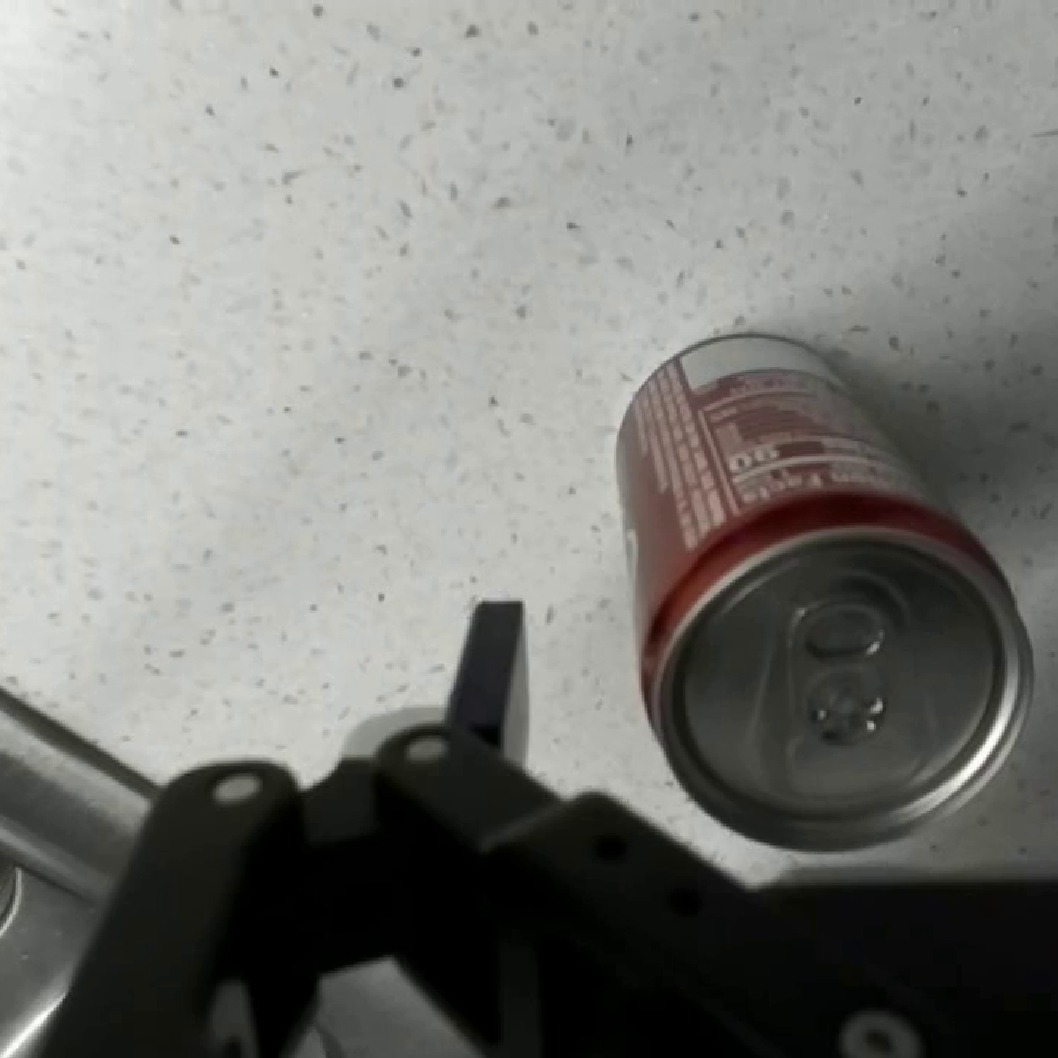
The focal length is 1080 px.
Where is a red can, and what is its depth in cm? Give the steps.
Location: (829, 622)
Edges: (641, 662), (952, 516)
Size in the image = √((952 - 641)² + (662 - 516)²) = 344 px
Actual size ≈ 4.8 cm
Distance from the camera = focal length · actual size / size in the image = 1080 · 4.8 / 344 = 15.1 cm
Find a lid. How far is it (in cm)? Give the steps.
Location: (842, 700)
Edges: (671, 761), (1015, 614)
Size in the image = √((1015 - 671)² + (761 - 614)²) = 374 px
Actual size ≈ 5.3 cm
Distance from the camera = focal length · actual size / size in the image = 1080 · 5.3 / 374 = 15.3 cm
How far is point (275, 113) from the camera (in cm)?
21.2
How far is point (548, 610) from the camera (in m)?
0.261
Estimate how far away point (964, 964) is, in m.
0.088
